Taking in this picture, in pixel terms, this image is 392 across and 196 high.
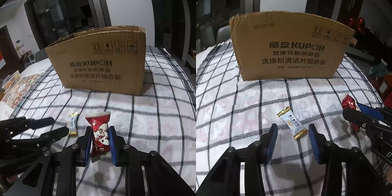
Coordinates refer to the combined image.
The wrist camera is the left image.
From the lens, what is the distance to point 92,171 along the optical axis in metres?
0.12

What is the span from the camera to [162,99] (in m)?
0.19

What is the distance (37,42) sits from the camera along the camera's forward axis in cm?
141.5

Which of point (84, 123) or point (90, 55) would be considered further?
point (84, 123)

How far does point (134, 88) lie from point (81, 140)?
0.16m

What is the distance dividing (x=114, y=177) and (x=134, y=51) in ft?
0.69

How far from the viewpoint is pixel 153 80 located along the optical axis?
0.787ft

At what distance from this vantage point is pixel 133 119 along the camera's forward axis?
6.85 inches

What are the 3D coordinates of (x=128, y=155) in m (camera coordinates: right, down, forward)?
(0.025, 0.047, 0.063)

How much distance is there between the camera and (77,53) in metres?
0.17

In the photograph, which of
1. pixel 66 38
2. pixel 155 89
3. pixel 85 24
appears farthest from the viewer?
pixel 85 24

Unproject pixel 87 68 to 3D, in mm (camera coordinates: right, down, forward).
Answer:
(-24, -66, 198)

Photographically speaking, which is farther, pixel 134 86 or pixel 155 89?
pixel 155 89

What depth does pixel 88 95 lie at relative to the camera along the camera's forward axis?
9.69 inches

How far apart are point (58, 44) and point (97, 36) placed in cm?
9.1

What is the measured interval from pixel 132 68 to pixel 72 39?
5.10 inches

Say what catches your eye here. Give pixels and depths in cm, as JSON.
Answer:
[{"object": "red snack", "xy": [99, 132], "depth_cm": 10.9}, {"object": "checked cloth", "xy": [151, 120], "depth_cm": 16.1}]

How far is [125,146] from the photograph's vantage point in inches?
2.90
